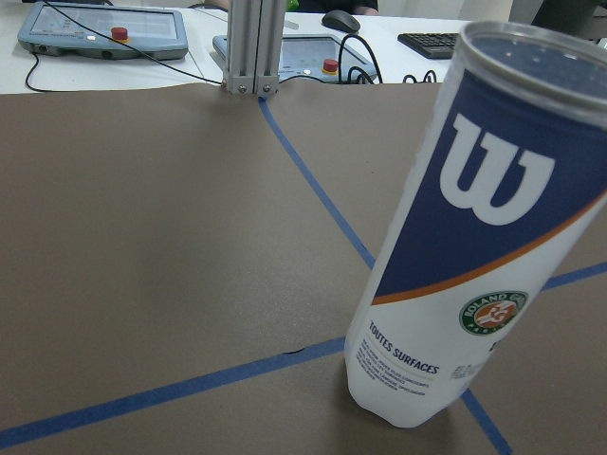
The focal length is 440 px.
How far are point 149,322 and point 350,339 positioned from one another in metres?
0.135

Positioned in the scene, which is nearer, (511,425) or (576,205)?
(576,205)

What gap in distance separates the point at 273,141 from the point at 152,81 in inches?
15.99

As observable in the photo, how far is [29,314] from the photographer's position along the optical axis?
28.4 centimetres

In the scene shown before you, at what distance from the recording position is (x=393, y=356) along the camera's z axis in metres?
0.219

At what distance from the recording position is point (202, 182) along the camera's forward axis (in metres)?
0.416

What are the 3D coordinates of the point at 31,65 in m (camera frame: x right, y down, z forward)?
(-0.470, -0.283, 0.757)

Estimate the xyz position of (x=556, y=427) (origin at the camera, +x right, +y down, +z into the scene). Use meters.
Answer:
(0.161, 0.127, 0.280)

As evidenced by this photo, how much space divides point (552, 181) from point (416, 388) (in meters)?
0.130

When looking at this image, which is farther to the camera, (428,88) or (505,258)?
(428,88)

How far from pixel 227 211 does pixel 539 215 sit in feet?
0.927

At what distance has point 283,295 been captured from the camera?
1.077 ft

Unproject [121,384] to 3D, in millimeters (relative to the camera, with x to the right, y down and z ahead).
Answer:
(-107, 91, 259)

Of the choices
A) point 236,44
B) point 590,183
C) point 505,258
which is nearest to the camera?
point 590,183

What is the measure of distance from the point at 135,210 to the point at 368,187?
22.5 cm

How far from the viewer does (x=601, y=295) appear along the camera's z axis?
0.382 m

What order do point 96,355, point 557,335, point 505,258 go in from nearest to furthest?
point 505,258 → point 96,355 → point 557,335

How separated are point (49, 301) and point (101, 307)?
0.034 metres

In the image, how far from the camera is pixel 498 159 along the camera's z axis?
144mm

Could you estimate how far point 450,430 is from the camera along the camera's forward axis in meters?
0.269

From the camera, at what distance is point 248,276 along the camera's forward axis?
13.26 inches

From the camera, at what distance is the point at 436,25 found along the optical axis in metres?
1.391
